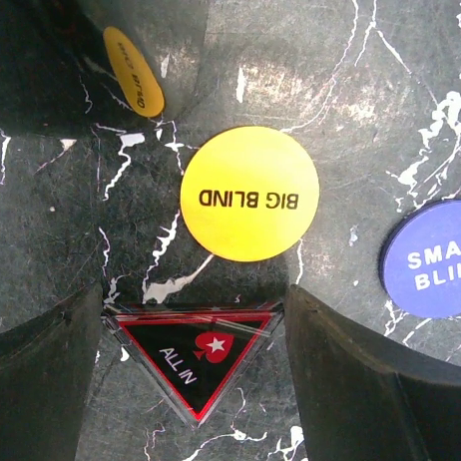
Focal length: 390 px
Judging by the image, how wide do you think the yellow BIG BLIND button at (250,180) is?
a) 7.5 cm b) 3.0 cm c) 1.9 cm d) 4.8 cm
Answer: d
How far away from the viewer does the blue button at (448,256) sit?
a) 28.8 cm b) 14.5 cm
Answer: b
